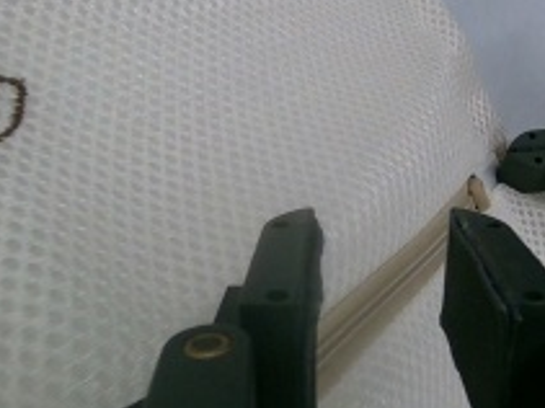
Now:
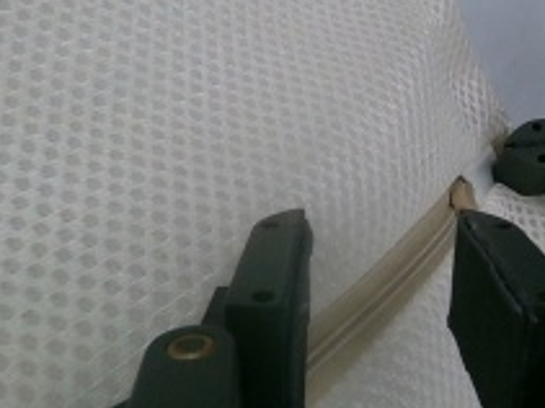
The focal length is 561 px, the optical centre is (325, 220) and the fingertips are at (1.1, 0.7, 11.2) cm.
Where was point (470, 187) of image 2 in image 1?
[482, 184]
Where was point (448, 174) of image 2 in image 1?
[460, 174]
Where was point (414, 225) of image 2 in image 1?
[430, 221]
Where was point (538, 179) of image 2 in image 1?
[534, 178]
